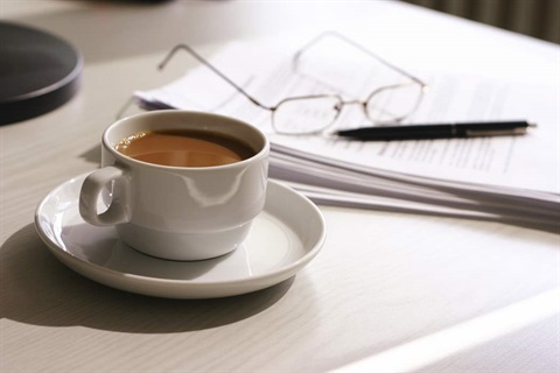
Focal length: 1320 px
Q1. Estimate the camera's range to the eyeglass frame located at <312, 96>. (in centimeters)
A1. The depth is 87.7 centimeters.

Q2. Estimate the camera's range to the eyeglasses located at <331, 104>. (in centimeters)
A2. The depth is 88.1 centimeters.

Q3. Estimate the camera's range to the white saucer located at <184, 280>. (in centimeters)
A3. The depth is 63.4 centimeters.

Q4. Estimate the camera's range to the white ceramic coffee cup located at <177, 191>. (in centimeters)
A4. The depth is 63.1 centimeters.

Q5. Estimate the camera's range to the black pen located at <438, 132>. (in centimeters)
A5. The depth is 84.3 centimeters.

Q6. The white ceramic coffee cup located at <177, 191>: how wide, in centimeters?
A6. It's about 9.0 centimeters across.

